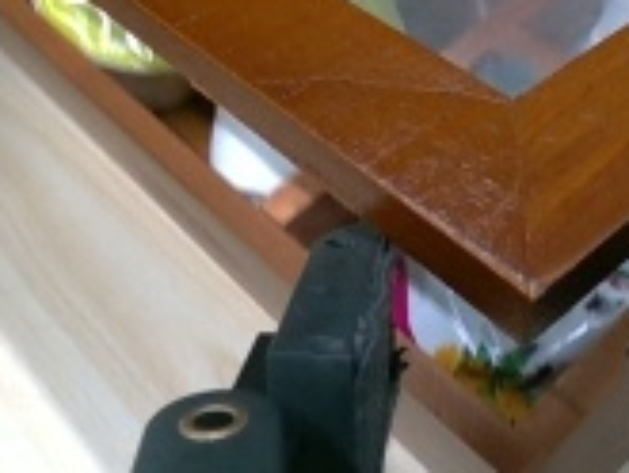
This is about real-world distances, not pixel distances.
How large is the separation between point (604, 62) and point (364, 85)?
3.1cm

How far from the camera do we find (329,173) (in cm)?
10.5

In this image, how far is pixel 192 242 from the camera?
22.0 cm

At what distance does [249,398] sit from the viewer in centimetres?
7.3

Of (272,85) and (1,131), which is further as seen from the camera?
(1,131)

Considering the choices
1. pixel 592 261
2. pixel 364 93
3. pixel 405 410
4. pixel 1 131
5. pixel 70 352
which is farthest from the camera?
pixel 1 131

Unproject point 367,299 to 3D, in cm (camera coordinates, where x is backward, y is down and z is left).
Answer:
(-8.1, 0.6, -0.5)

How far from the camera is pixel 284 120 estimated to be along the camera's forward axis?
0.352 ft

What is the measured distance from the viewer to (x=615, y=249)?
0.283 ft

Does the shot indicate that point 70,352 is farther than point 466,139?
Yes

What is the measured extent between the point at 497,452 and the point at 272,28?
70mm

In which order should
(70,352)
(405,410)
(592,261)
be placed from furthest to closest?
(70,352)
(405,410)
(592,261)

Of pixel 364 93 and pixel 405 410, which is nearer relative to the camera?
pixel 364 93

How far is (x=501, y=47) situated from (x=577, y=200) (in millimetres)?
79

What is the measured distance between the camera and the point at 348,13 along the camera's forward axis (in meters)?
0.124

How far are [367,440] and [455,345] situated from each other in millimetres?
71

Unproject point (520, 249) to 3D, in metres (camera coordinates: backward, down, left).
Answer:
(-0.085, 0.001, -0.022)

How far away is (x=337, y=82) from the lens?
0.359 feet

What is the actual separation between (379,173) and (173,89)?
136 mm

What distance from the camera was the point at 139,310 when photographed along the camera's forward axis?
0.698ft

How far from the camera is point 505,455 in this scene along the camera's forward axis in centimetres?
11.6

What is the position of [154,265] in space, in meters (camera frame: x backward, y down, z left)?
(-0.220, 0.007, 0.040)
